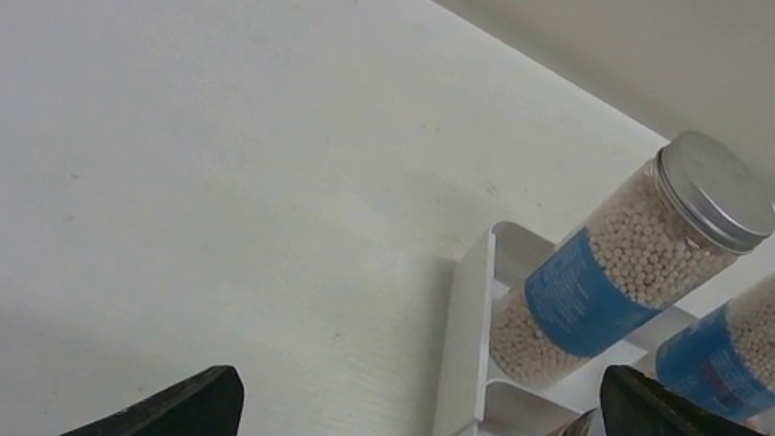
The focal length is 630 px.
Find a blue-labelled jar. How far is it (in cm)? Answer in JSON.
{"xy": [693, 212], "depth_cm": 25.2}
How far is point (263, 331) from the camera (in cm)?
29.3
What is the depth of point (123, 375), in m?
0.251
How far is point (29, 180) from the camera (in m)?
0.275
